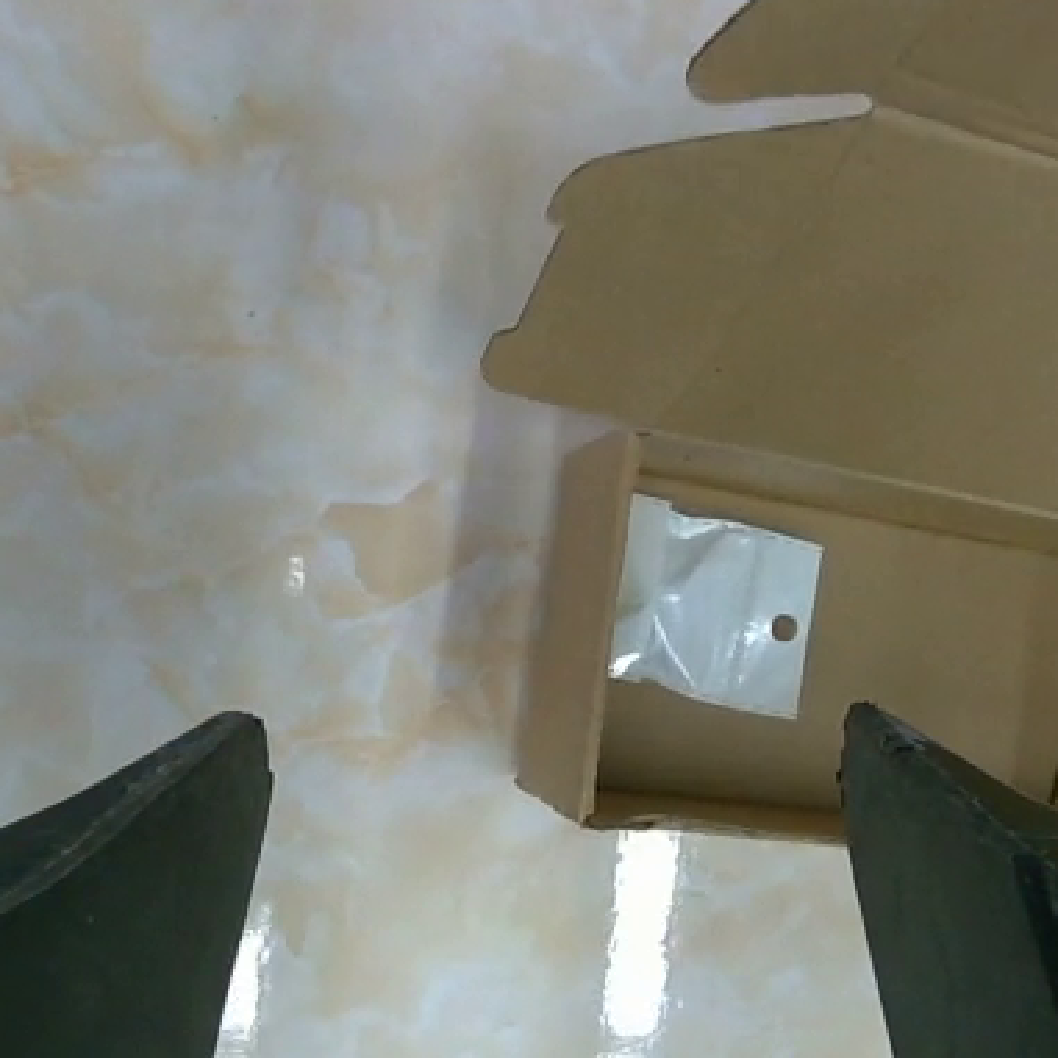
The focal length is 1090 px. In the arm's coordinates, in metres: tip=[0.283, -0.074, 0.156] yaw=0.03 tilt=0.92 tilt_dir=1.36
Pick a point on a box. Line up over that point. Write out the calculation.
Box: at (1042, 334)
Going straight down, the gripper lands at: (395, 676)
Gap right in the image ~ 0.112 m
Gap up in the image ~ 0.072 m
Image right, in the arm's axes = (cos(yaw), sin(yaw)) = (cos(0.03), sin(0.03)) = (1.000, 0.030)
Image up, in the arm's axes = (-sin(yaw), cos(yaw)) = (-0.030, 1.000)
Move = gap right * image right + gap up * image up = 0.112 * (1.000, 0.030) + 0.072 * (-0.030, 1.000) = (0.110, 0.075) m
New position = tip + move = (0.283, -0.074) + (0.110, 0.075) = (0.393, 0.001) m
Length of the move = sqrt(0.110**2 + 0.075**2) = 0.133 m
Lined up already (within 0.02 m)? 0.133 >= 0.02, so no
